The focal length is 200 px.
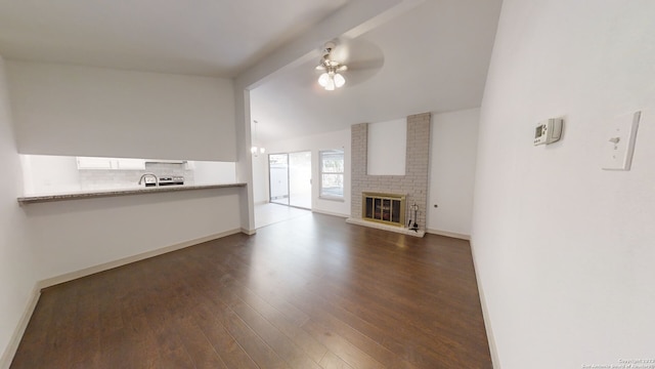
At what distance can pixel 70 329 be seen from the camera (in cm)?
173

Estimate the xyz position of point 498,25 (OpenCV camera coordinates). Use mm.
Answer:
(1728, -1604, 2027)

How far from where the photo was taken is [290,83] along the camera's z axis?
384 centimetres

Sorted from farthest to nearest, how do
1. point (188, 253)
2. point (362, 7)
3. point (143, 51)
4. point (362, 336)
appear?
1. point (188, 253)
2. point (143, 51)
3. point (362, 7)
4. point (362, 336)

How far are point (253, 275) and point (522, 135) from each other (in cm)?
290

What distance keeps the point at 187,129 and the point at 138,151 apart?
0.75 meters

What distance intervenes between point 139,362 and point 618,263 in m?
2.50

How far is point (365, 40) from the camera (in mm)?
2385

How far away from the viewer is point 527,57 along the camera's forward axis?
1.13 metres

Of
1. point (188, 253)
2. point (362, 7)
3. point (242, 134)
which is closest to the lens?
point (362, 7)

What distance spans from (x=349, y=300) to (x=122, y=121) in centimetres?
382

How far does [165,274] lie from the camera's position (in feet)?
8.53

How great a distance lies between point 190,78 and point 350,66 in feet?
8.76

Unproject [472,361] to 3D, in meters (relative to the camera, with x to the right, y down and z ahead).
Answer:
(1.04, 1.27, 1.44)

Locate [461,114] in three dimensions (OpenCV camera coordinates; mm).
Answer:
(2504, -1314, 3771)

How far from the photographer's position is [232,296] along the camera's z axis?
84.8 inches

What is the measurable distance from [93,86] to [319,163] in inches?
176

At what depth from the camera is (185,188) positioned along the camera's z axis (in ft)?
10.9

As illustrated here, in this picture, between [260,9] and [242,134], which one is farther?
[242,134]

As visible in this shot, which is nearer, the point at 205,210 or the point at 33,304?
the point at 33,304

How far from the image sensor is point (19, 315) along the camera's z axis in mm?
1739

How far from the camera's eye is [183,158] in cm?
340

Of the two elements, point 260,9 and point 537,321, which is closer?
point 537,321
